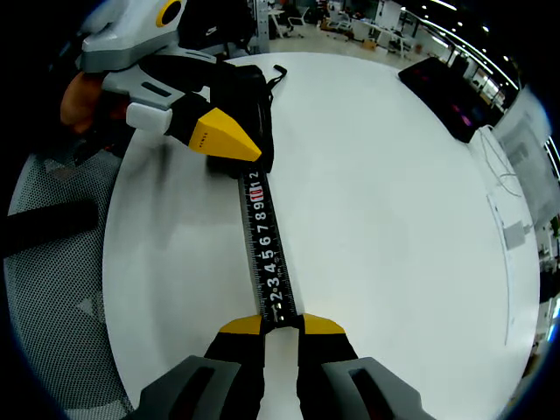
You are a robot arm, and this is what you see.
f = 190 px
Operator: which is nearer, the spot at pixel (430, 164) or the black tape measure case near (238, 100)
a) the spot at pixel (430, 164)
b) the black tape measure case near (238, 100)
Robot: b) the black tape measure case near (238, 100)
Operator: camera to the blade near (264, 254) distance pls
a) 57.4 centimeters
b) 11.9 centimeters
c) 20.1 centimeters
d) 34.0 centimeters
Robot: b) 11.9 centimeters
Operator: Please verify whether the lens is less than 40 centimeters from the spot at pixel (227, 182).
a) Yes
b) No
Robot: a) Yes
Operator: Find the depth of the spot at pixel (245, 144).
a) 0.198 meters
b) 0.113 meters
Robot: b) 0.113 meters
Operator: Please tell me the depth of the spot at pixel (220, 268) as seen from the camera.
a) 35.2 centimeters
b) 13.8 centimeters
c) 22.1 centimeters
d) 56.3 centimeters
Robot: b) 13.8 centimeters
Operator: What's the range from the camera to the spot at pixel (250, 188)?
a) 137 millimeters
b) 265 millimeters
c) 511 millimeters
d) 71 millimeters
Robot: a) 137 millimeters
